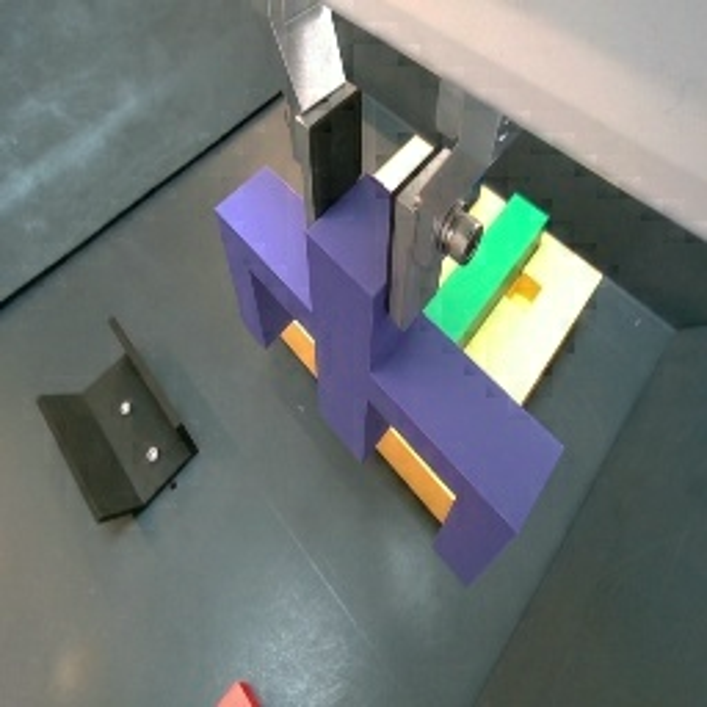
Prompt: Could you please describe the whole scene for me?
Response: A metal gripper is holding a purple, branched block above a dark grey surface. A yellow piece and a green bar are partly visible behind the block, and a black angled bracket with two screws sits off to the left. A bit of something red shows at the bottom edge.

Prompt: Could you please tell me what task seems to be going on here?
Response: Handling or assembling coloured blocks

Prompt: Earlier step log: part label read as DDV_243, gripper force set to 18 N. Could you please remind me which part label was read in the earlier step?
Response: DDV_243

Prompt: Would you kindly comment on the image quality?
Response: The picture is fairly well lit but a little soft and low in resolution, with some glare on the dark surface.

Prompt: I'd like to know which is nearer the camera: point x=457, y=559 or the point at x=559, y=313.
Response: Going with point x=457, y=559.

